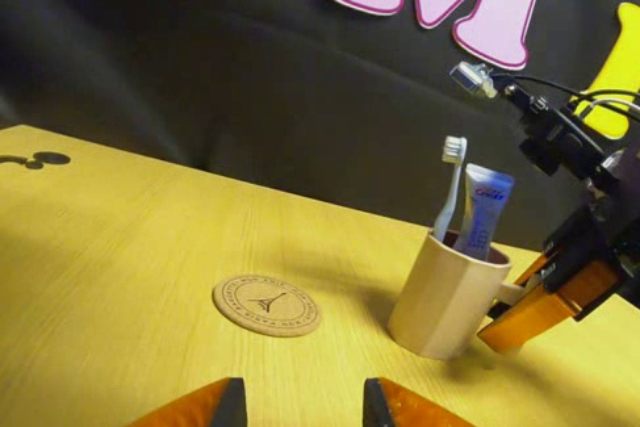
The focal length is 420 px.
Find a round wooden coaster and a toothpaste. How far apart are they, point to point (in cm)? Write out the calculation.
Round wooden coaster: at (266, 304), depth ≈ 33.7 cm
Toothpaste: at (488, 183), depth ≈ 31.4 cm
Difference in the image plane ≈ 21.1 cm
Depth difference = 33.7 - 31.4 = 2.3 cm
Straight-line distance = √(difference in the image plane² + depth difference²) = √(21.1² + 2.3²) = 21.2 cm
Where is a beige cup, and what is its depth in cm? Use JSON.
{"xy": [452, 288], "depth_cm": 31.2}
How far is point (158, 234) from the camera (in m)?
0.400
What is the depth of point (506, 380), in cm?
31.4
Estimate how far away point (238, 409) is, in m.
0.124
